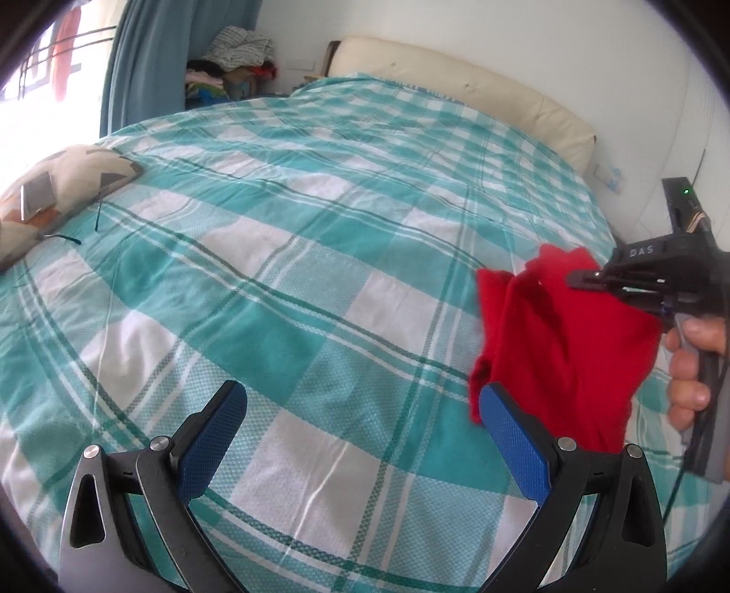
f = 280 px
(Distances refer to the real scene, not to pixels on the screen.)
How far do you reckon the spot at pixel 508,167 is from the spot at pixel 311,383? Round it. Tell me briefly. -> It's about 1.14 m.
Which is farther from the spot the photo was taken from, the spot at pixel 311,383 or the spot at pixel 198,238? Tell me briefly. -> The spot at pixel 198,238, it's more distant.
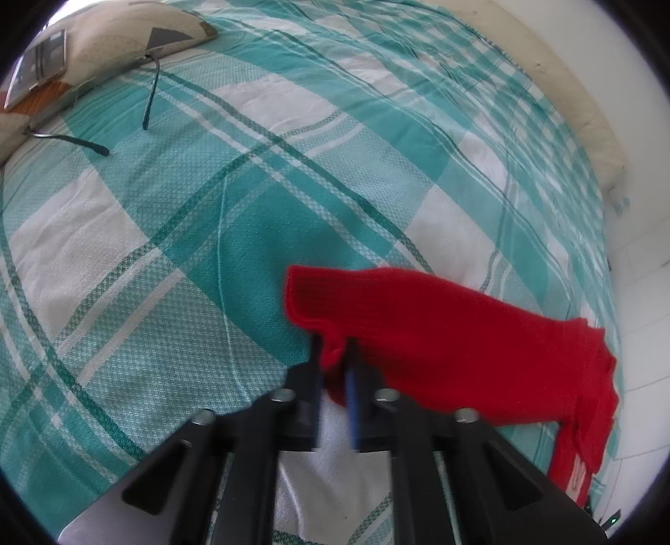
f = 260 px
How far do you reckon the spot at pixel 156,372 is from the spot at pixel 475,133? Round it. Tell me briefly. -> It's about 0.40 m.
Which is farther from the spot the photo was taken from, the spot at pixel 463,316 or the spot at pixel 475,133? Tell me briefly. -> The spot at pixel 475,133, it's more distant.
